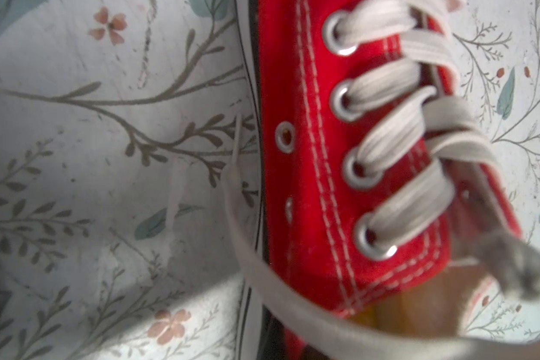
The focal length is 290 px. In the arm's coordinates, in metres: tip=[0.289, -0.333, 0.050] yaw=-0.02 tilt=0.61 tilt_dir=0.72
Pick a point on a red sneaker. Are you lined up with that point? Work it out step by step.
Red sneaker: pixel (393, 233)
Going straight down, the gripper lands at: (254, 279)
Gap right in the image ~ 0.018 m
Gap up in the image ~ 0.032 m
Image right, in the arm's axes = (cos(yaw), sin(yaw)) = (cos(-0.02), sin(-0.02)) = (1.000, -0.020)
Image up, in the arm's axes = (-sin(yaw), cos(yaw)) = (0.020, 1.000)
Move = gap right * image right + gap up * image up = 0.018 * (1.000, -0.020) + 0.032 * (0.020, 1.000) = (0.019, 0.032) m
New position = tip + move = (0.289, -0.333) + (0.019, 0.032) = (0.308, -0.301) m
Length of the move = sqrt(0.019**2 + 0.032**2) = 0.037 m
Lined up (within 0.02 m)? 0.037 >= 0.02, so no
